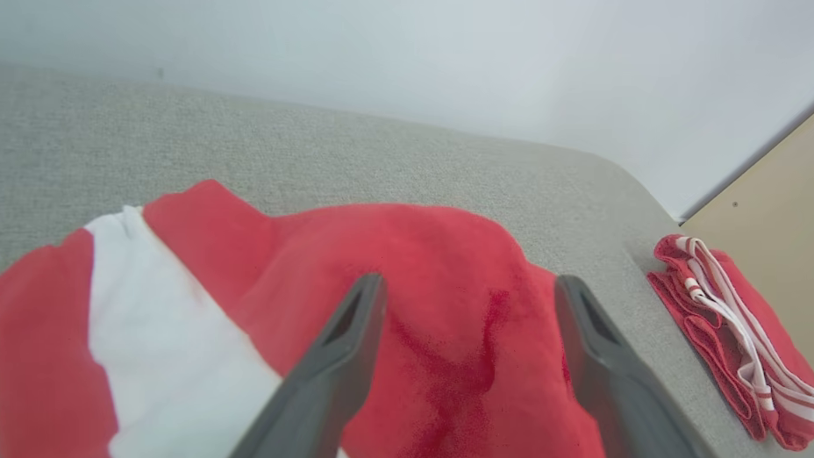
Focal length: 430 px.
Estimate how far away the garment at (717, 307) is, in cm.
31.5
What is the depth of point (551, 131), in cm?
71.1
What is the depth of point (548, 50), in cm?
57.5
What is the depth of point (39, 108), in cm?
19.4
